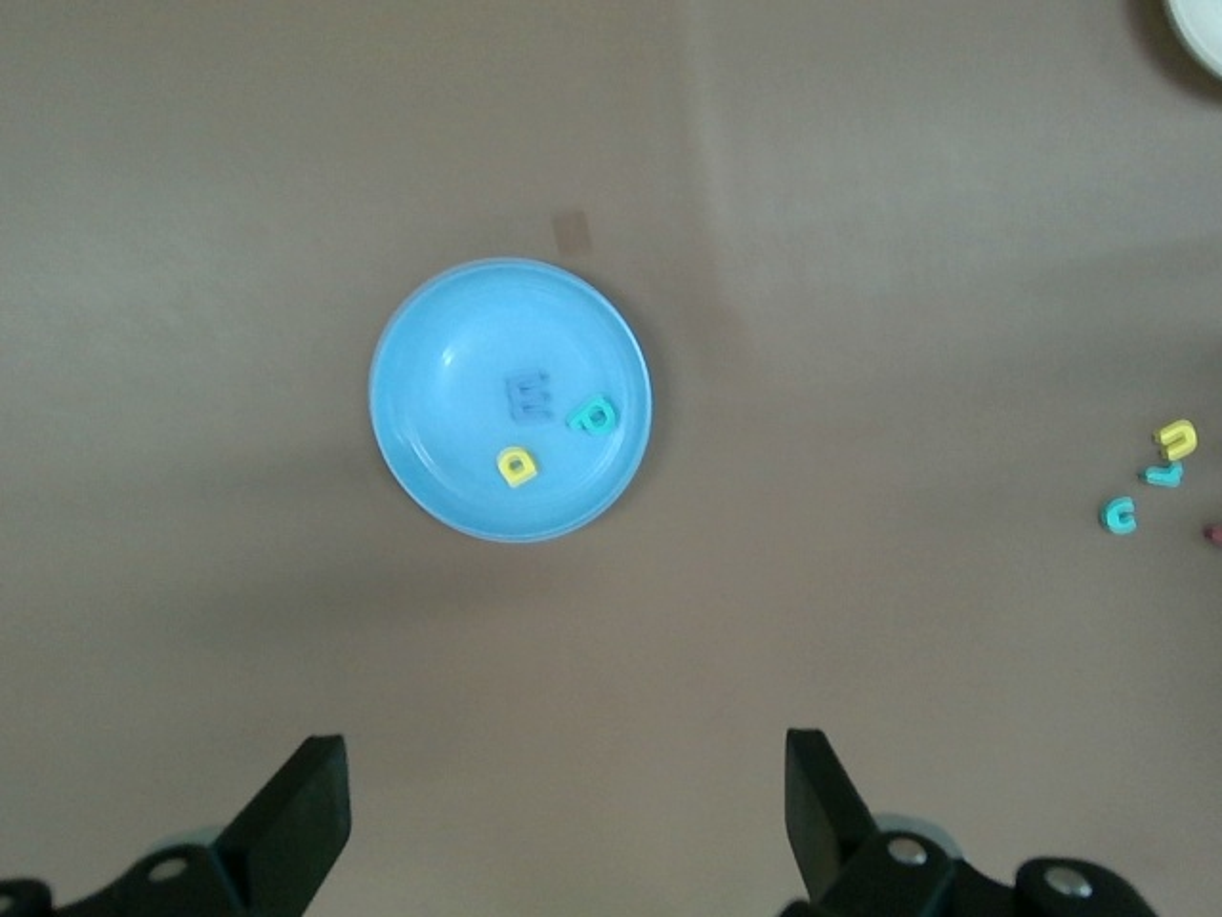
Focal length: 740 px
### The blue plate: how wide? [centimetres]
19.6 centimeters

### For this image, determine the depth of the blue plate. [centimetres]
54.1 centimeters

